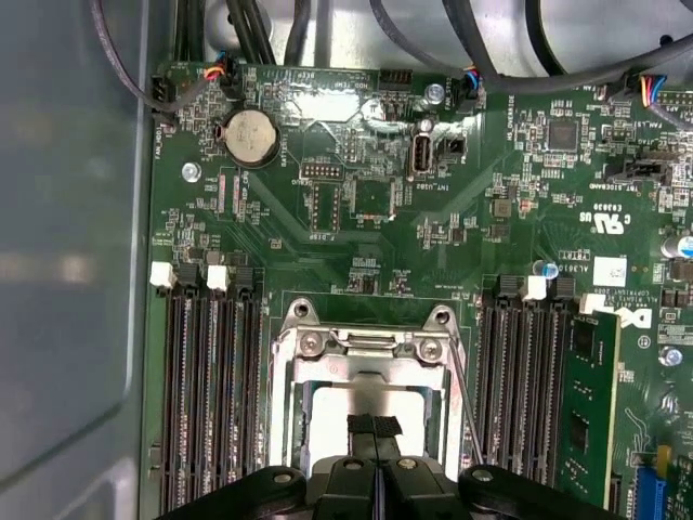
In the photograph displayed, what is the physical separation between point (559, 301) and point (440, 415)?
0.205ft

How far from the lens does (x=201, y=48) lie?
184 millimetres

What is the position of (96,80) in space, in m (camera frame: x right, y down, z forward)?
(-0.080, -0.059, 0.136)

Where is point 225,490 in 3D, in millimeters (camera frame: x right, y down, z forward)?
(-28, 52, 98)

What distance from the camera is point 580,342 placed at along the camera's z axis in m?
0.155

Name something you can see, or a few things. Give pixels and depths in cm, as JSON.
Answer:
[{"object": "cpu cover", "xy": [289, 417], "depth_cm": 16.9}, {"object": "green circuit board", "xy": [357, 217], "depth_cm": 17.0}]

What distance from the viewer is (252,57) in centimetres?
17.8

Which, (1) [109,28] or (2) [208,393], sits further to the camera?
(2) [208,393]

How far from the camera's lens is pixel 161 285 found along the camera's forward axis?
156 mm

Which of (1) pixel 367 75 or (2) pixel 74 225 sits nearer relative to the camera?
(2) pixel 74 225

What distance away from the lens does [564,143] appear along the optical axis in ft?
0.552

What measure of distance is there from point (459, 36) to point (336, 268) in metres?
0.090

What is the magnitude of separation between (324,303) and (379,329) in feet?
0.079

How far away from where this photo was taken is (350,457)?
11.6 centimetres

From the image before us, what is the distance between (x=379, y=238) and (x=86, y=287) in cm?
10.4

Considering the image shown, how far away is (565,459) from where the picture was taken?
16.1 centimetres

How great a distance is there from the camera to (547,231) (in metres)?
0.169
